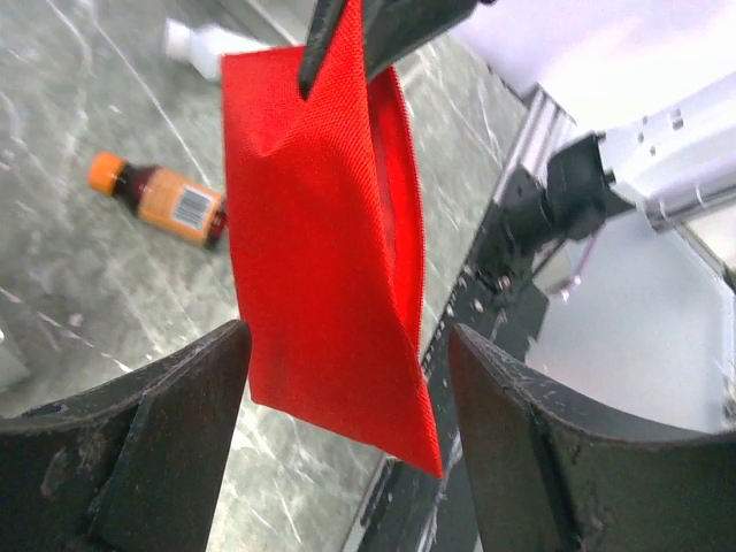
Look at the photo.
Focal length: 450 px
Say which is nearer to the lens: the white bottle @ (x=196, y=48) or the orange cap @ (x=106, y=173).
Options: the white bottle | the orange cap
the orange cap
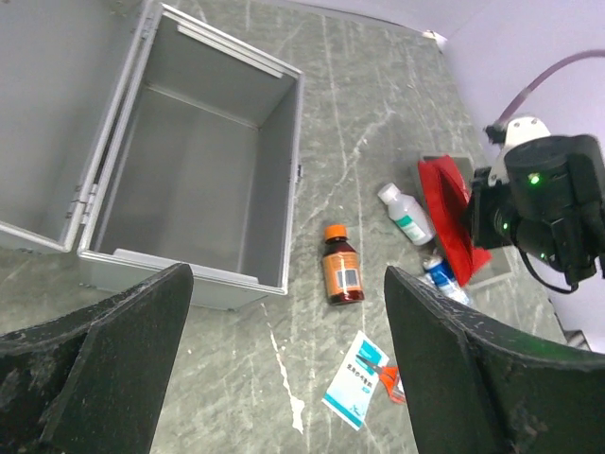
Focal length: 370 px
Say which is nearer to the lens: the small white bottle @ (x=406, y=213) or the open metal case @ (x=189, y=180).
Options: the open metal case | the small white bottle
the open metal case
